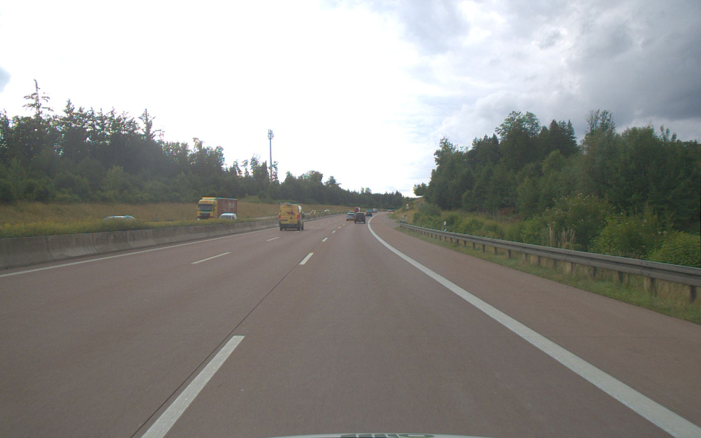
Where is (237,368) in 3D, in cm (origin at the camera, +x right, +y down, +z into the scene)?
(-120, 148, 597)

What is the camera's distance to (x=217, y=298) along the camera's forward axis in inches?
435

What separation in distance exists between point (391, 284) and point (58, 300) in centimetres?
691

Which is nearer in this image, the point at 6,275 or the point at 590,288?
the point at 590,288

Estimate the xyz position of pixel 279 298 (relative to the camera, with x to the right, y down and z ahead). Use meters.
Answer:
(-1.43, 1.48, 10.99)

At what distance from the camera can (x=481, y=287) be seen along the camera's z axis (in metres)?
13.1

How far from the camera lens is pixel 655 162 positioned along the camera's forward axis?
63640 millimetres

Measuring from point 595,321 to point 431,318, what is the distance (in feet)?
8.08

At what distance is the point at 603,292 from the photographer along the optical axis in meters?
12.3

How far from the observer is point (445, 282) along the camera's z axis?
14.0 m

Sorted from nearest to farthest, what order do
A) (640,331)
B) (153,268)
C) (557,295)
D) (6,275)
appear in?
(640,331)
(557,295)
(6,275)
(153,268)

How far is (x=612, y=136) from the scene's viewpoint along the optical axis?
70986 millimetres

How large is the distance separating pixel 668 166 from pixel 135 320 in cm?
6681

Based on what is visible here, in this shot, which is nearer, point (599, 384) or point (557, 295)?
point (599, 384)

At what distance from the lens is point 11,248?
17112 millimetres

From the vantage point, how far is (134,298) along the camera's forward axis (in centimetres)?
1105

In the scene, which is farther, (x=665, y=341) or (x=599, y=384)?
(x=665, y=341)

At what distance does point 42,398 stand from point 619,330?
703 cm

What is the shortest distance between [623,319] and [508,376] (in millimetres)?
4269

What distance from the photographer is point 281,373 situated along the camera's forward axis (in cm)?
583

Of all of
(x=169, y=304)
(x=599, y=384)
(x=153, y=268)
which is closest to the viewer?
(x=599, y=384)

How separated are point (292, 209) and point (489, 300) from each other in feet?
153

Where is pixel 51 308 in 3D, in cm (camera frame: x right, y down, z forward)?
(-500, 146, 966)
